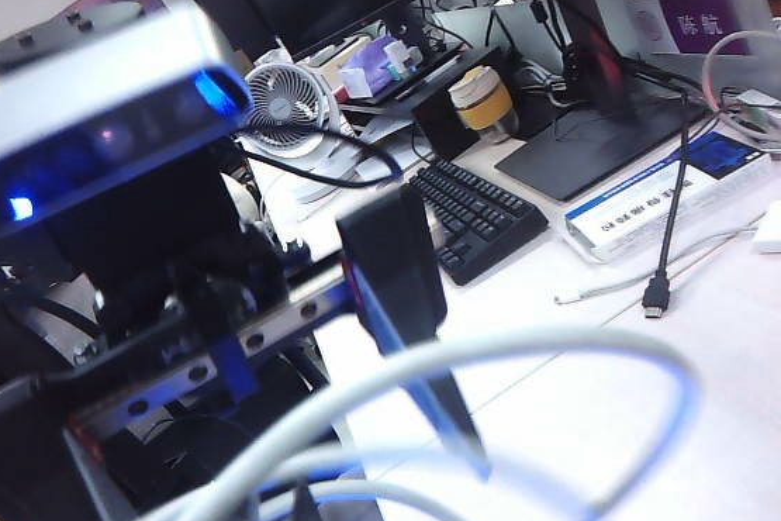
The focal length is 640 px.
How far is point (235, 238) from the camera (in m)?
0.208
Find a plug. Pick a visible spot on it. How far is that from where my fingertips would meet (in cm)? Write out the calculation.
Where the fingertips would meet: at (279, 490), depth ≈ 9.6 cm
Plug: at (657, 293), depth ≈ 57.1 cm
Ahead = object depth - fingertip depth = 57.1 - 9.6 = 47.5 cm
Right of the fingertips ≈ 29.2 cm
Down from the fingertips ≈ 0.9 cm
Distance = √(ahead² + right² + down²) = √(47.5² + 29.2² + 0.9²) = 55.8 cm
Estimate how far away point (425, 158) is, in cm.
121.6
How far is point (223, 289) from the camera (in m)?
0.201
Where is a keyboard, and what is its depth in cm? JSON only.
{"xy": [489, 223], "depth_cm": 80.6}
